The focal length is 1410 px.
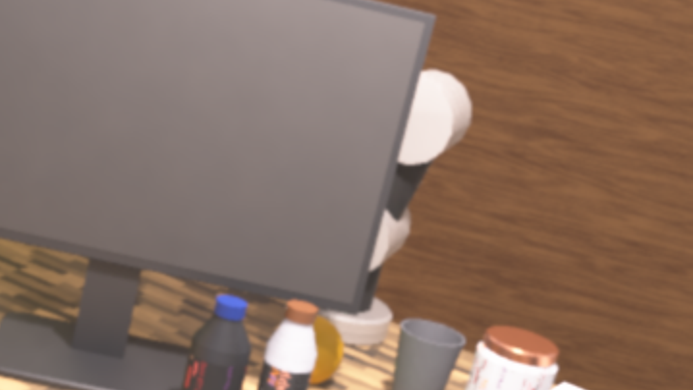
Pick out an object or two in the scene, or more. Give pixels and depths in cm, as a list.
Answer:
- jar (508, 383): 148.5 cm
- bottle (284, 379): 134.5 cm

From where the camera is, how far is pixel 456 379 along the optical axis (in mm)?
1697

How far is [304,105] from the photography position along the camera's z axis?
1.407 metres

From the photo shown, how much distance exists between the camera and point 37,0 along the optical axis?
1.369 m

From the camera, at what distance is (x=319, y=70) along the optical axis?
139.9cm

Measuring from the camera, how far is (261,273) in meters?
1.448

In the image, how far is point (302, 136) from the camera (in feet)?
4.640

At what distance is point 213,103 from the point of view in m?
1.402

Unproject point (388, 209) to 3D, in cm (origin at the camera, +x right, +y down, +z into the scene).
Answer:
(5.1, 1.8, 170.2)

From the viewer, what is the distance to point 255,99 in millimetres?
1403
